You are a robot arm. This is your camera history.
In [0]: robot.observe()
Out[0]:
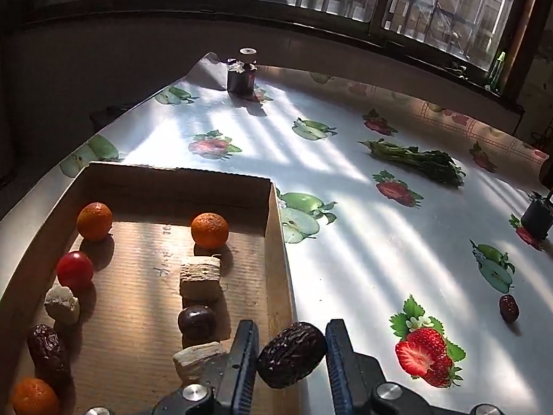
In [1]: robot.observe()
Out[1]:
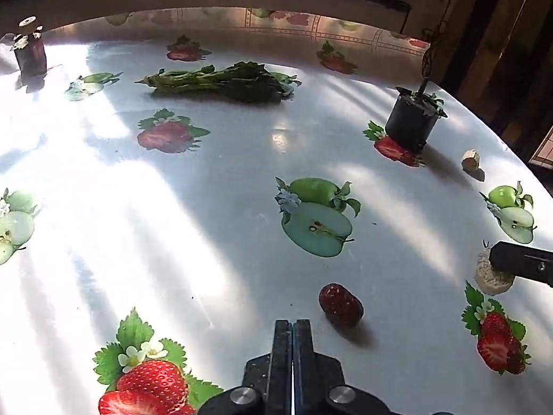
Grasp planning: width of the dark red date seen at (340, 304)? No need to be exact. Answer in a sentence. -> My estimate is 0.02 meters.
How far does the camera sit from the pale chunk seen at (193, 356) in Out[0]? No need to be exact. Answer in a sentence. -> The camera is 0.18 meters from the pale chunk seen at (193, 356) in Out[0].
